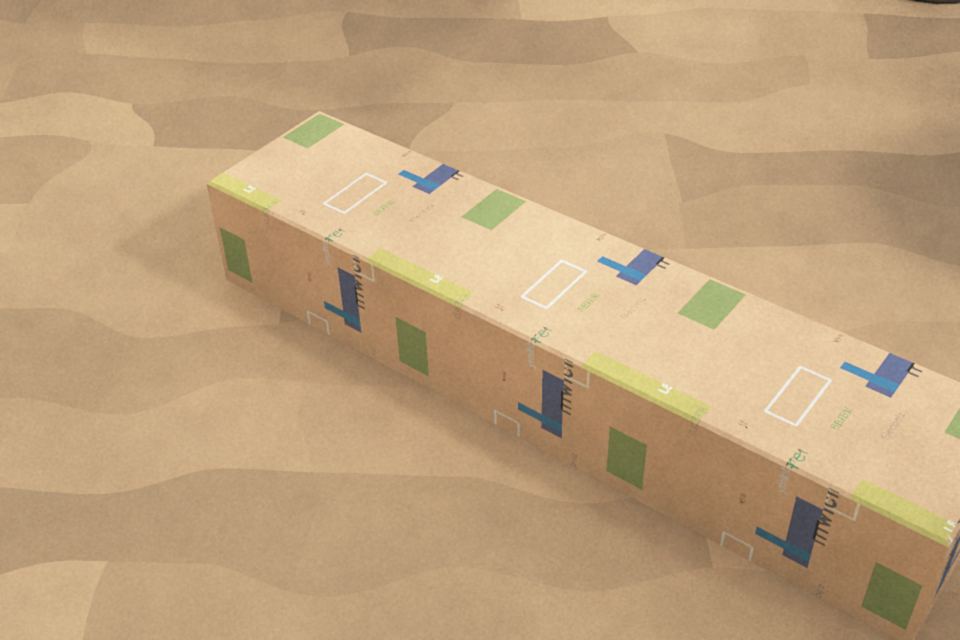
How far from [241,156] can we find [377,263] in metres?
0.117

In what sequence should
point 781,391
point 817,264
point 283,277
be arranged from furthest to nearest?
point 817,264 → point 283,277 → point 781,391

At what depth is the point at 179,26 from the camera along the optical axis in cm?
45.5

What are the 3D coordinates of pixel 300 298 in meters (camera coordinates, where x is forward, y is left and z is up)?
(0.321, 0.048, 0.006)

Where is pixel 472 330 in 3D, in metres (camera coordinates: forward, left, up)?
(0.281, 0.002, -0.002)

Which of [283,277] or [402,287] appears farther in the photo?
[283,277]

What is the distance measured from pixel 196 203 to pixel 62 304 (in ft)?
0.181

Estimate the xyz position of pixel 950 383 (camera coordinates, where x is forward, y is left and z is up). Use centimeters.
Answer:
(25.7, -10.1, -1.4)

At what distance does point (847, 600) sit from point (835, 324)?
0.307ft

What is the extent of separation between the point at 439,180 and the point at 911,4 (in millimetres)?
239

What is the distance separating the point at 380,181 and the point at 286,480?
83 mm

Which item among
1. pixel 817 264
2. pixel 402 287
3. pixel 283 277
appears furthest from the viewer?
pixel 817 264

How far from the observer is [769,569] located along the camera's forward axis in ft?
0.860

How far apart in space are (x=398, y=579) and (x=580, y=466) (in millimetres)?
52

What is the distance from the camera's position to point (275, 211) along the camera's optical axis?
12.11 inches

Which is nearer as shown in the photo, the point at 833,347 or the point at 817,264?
the point at 833,347

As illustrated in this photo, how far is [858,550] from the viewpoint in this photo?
241mm

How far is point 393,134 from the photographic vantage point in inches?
15.62

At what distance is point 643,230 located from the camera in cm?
35.6

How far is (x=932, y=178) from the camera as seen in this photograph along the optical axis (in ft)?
1.221

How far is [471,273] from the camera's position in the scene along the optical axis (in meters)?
0.288

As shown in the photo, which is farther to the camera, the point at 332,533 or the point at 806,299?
the point at 806,299

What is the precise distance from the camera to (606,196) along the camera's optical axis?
36.9 centimetres
